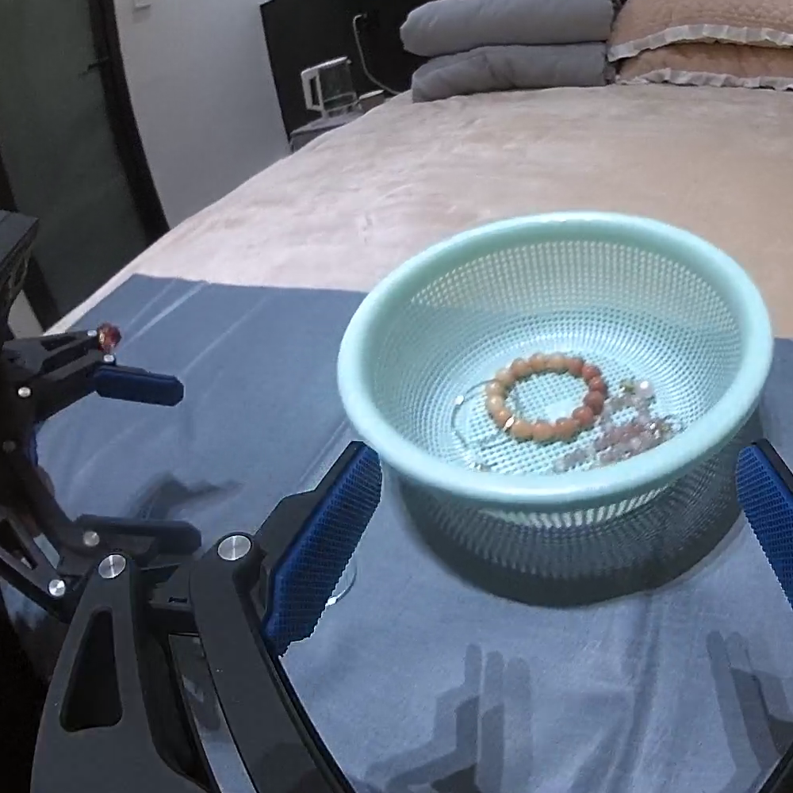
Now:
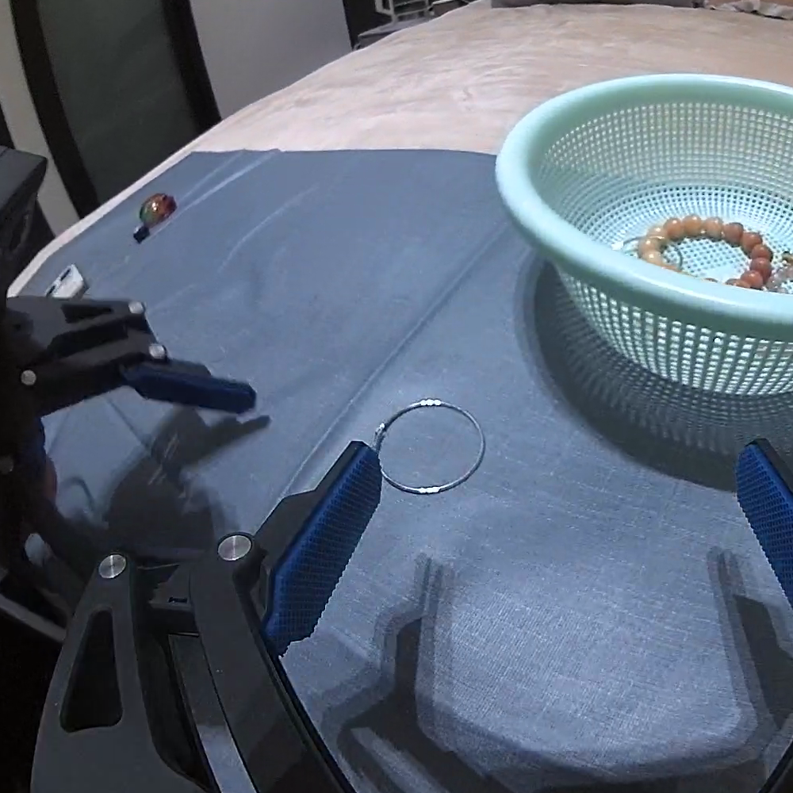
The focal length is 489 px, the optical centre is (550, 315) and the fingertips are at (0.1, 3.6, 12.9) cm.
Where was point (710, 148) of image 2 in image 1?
[558, 281]
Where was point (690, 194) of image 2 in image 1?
[543, 326]
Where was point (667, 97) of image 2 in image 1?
[510, 243]
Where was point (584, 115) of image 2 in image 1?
[426, 279]
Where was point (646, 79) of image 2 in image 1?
[494, 226]
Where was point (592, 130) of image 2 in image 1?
[437, 290]
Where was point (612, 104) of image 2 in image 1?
[458, 259]
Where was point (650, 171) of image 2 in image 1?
[504, 309]
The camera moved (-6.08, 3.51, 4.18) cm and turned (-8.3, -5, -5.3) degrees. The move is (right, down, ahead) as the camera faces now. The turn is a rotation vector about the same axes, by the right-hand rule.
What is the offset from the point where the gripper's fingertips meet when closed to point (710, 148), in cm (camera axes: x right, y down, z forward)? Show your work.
Same point in image 1: (558, 281)
Lens distortion: too large to triangulate
Depth by eye ≈ 27.3 cm
Right of the camera ≈ 9.7 cm
Down from the camera ≈ -10.1 cm
From the fingertips = (right, down, depth) − fingertips = (9.7, -10.1, 27.3) − (0.1, 3.6, 12.9) = (9.6, -13.7, 14.4) cm
Between the fingers? no
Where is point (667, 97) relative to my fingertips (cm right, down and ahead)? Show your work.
Same point in image 1: (510, 243)
Lens distortion: too large to triangulate
Depth by eye ≈ 25.8 cm
Right of the camera ≈ 6.8 cm
Down from the camera ≈ -12.6 cm
From the fingertips = (right, down, depth) − fingertips = (6.8, -12.6, 25.8) − (0.1, 3.6, 12.9) = (6.7, -16.2, 12.9) cm
Between the fingers? no
